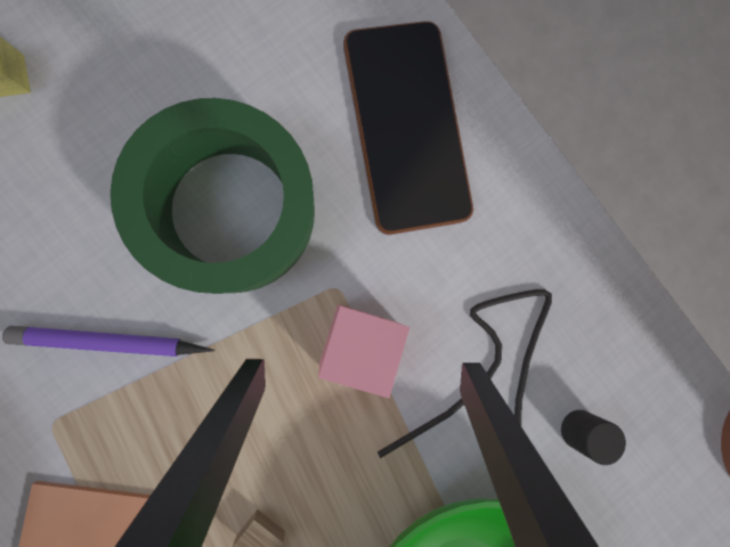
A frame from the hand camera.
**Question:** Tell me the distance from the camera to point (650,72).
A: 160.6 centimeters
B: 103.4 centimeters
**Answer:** B

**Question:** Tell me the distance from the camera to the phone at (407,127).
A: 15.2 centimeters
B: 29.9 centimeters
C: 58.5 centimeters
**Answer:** B

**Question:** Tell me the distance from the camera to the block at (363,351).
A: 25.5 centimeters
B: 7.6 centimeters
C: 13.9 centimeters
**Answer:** A

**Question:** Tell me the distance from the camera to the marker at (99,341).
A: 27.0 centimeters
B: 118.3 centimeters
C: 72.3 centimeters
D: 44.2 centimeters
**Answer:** A

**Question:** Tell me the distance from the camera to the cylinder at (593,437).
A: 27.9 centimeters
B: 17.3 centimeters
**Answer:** A

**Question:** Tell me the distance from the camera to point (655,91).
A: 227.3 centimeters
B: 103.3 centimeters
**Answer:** B

